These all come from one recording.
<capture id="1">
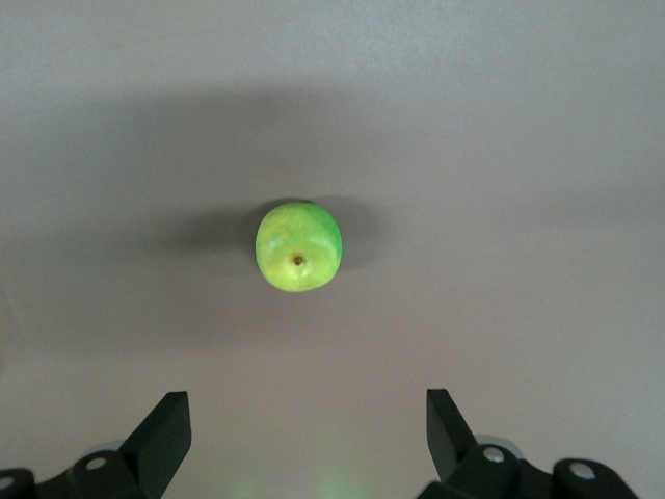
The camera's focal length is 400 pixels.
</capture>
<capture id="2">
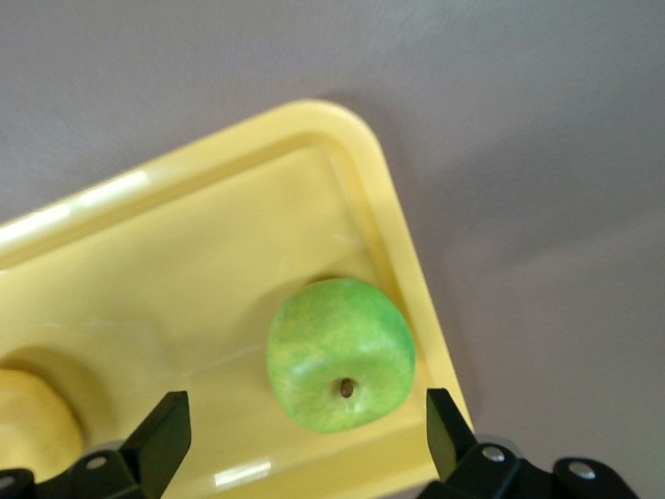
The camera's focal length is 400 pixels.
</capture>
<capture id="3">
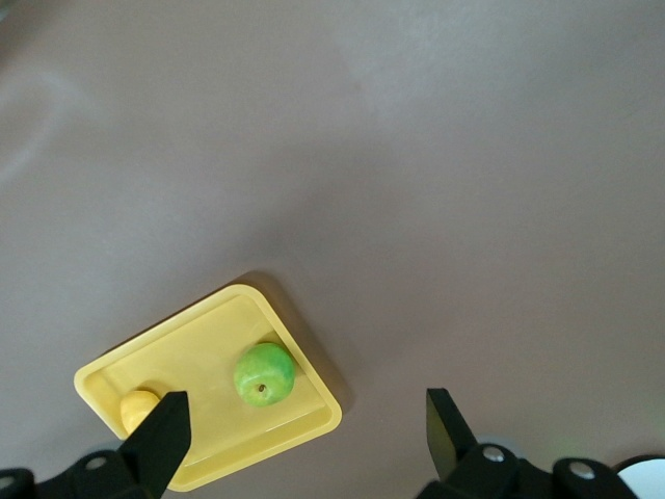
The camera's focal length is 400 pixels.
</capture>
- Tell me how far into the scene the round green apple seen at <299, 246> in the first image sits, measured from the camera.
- 0.35 metres.
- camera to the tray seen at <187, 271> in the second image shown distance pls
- 0.24 metres.
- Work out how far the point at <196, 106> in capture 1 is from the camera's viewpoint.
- 0.36 metres.
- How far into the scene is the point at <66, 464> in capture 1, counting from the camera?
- 0.54 metres.
